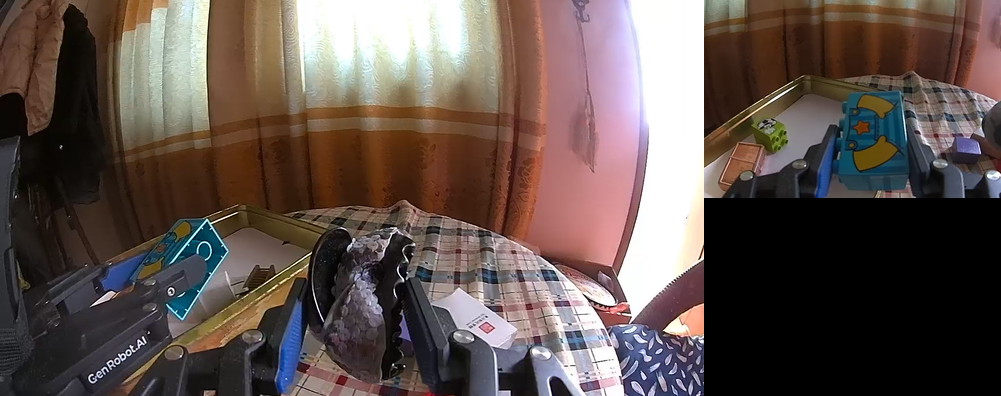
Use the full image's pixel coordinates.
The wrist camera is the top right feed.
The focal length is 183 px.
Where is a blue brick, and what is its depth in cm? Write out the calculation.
Position in the image: (875, 142)
Endpoints: (836, 141), (908, 140)
Apparent size = sqrt((908 - 836)^2 + (141 - 140)^2) = 72 px
True size: about 4.2 cm
Distance from the camera = focal length * true size / apparent size = 183 * 4.2 / 72 = 10.7 cm
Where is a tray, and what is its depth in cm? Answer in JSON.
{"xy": [738, 124], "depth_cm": 19.4}
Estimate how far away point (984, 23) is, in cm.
72.7
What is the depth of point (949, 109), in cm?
35.1
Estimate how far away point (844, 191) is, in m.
0.169
